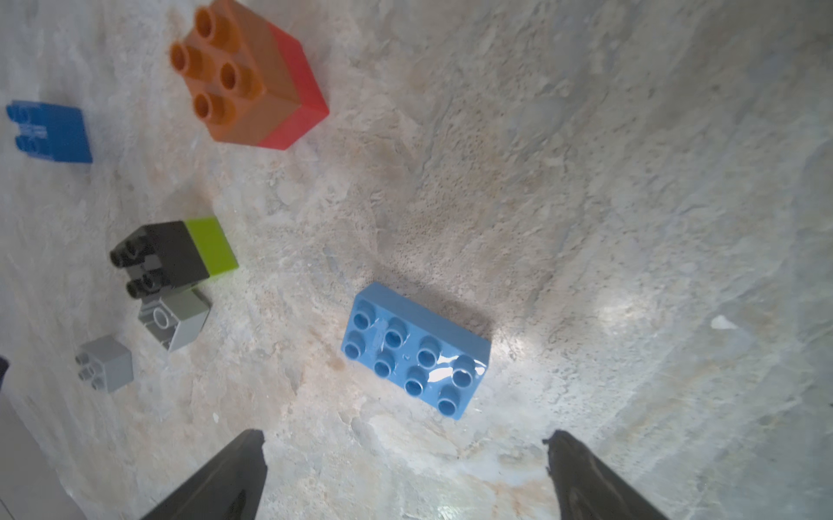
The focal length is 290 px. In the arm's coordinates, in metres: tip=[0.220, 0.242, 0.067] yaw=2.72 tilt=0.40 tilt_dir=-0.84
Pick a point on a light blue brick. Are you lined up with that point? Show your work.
Light blue brick: pixel (414, 351)
Where the gripper would land: (439, 366)
Error right in the image ≈ -0.012 m
Error up in the image ≈ 0.005 m
Image right, in the arm's axes = (cos(yaw), sin(yaw)) = (cos(2.72), sin(2.72)) = (-0.912, 0.409)
Image up, in the arm's axes = (-sin(yaw), cos(yaw)) = (-0.409, -0.912)
Move = error right × image right + error up × image up = -0.012 × (-0.912, 0.409) + 0.005 × (-0.409, -0.912) = (0.009, -0.009) m
Goal = tip + move = (0.220, 0.242) + (0.009, -0.009) = (0.229, 0.233) m
Distance to move = √(0.009² + (-0.009)²) = 0.013 m
Lined up (within 0.02 m)? 0.013 < 0.02, so yes
